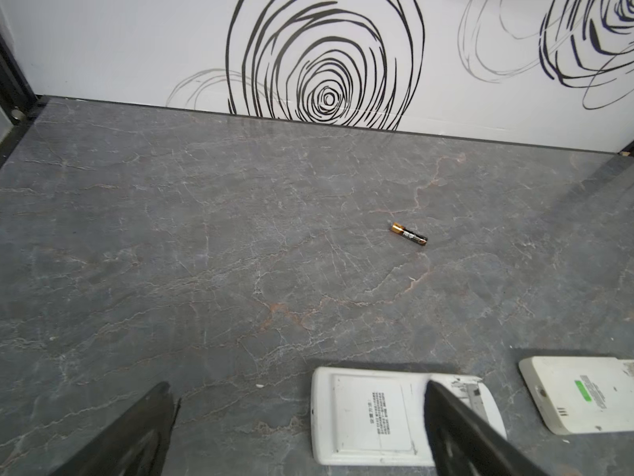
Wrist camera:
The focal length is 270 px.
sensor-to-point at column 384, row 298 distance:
0.27 m
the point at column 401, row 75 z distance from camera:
0.45 m
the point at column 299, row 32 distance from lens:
0.38 m
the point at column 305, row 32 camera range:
0.38 m
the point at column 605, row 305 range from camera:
0.34 m
